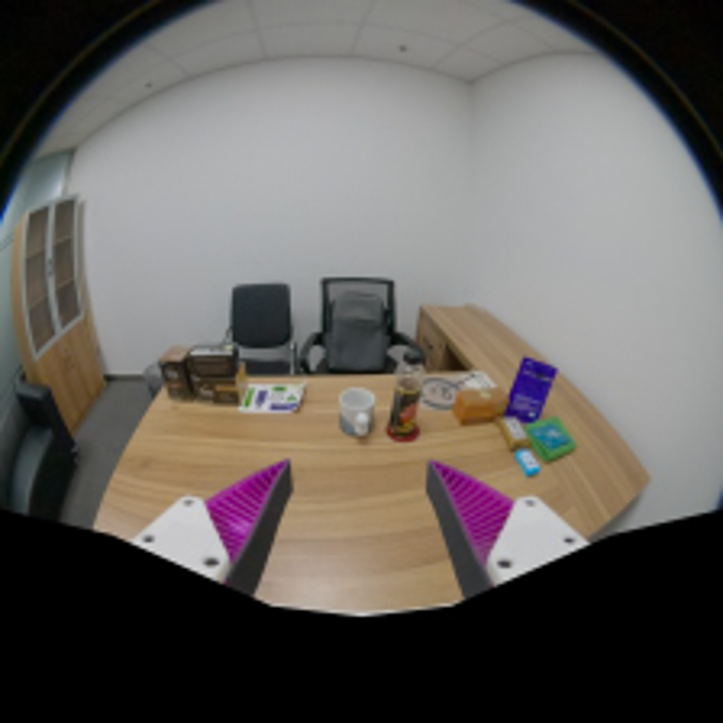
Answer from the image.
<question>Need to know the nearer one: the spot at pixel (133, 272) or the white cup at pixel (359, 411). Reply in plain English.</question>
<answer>The white cup at pixel (359, 411) is in front.</answer>
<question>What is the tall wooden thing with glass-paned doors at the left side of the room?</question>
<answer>A cabinet</answer>
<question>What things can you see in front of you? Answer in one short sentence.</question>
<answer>I see a wooden desk with a mug, a bottle, and some boxes and packets on it, plus chairs and a cabinet in the room.</answer>
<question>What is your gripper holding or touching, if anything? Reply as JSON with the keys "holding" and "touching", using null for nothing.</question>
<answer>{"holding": null, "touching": null}</answer>
